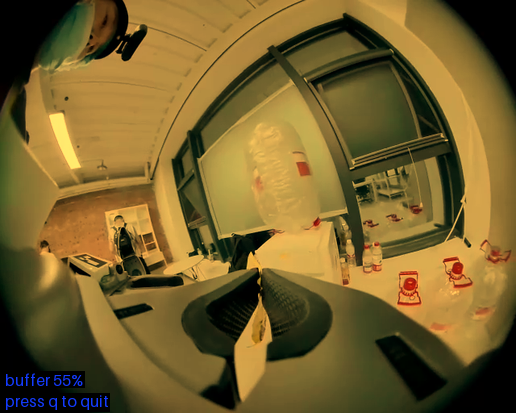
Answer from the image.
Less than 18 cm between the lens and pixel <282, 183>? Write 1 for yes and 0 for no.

0

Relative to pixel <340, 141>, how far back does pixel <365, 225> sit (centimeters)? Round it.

38

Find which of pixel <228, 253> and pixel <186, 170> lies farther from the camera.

pixel <186, 170>

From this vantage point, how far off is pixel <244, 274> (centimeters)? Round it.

10

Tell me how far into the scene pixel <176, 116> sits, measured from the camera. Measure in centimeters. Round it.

142

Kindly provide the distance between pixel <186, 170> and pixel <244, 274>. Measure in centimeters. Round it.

282

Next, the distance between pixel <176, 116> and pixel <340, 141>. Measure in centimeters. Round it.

222

